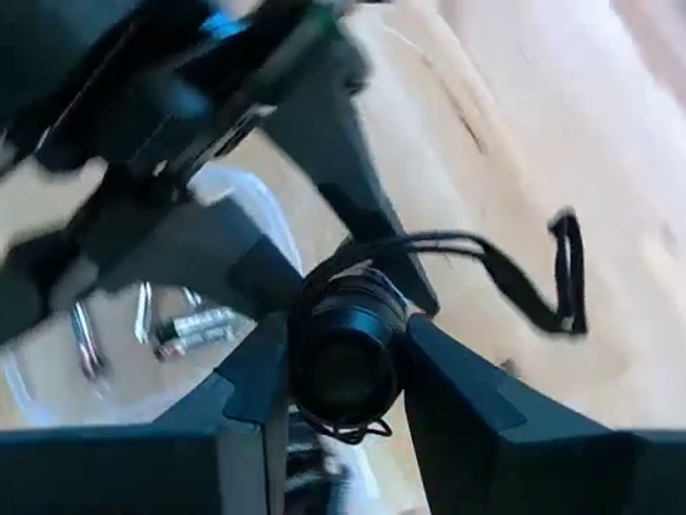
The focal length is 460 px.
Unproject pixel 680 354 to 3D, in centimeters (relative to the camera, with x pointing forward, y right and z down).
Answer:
(23.4, 16.1, 4.6)

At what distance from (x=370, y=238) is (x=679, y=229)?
0.660ft

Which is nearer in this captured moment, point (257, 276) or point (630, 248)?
point (257, 276)

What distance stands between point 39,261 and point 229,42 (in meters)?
0.077

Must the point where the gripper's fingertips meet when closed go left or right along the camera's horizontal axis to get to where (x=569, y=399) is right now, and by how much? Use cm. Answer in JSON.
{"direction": "right", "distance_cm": 10.6}

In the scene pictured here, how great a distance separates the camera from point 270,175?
0.262 m

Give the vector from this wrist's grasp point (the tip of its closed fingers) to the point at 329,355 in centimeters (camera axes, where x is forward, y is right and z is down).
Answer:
(-1.8, -0.6, 0.0)

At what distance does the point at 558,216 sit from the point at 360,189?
0.553ft

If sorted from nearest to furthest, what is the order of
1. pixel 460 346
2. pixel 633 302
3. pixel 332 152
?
pixel 460 346
pixel 332 152
pixel 633 302

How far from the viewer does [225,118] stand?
10.8cm

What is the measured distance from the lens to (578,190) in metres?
0.252

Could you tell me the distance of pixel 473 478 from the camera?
0.066m

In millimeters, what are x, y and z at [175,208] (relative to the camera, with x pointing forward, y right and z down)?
(122, -45, -13)

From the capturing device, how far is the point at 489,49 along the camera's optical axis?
0.885 ft

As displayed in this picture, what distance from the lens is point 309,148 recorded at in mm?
114

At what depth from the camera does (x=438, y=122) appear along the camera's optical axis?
0.263m

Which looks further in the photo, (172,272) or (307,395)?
(172,272)

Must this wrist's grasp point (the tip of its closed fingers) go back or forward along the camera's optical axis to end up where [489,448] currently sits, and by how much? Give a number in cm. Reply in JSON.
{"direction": "back", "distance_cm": 4.8}

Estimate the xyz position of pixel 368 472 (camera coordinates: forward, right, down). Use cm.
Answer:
(22.9, 1.2, 10.5)

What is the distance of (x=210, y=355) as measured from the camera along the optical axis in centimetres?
24.5

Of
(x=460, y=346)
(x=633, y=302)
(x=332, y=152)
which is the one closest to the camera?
(x=460, y=346)

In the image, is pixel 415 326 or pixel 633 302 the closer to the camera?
pixel 415 326

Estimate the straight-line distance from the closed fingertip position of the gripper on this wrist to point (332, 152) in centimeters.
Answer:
4.5

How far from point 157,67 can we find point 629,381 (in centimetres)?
24.4

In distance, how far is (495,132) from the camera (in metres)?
0.260

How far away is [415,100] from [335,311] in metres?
0.202

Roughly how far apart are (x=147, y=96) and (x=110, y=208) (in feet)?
0.103
